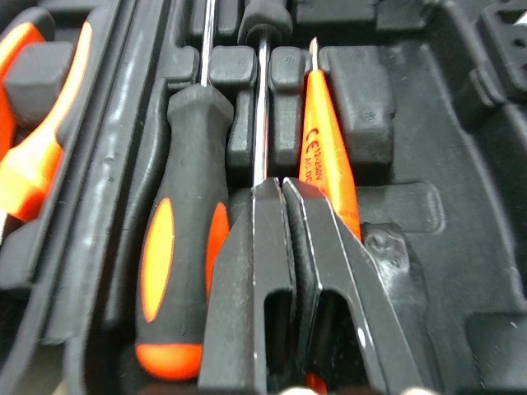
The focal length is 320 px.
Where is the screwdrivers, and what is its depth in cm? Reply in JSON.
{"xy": [186, 247], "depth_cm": 8.6}
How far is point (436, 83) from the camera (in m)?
0.140
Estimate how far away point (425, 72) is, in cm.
14.3
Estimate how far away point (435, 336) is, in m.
0.099
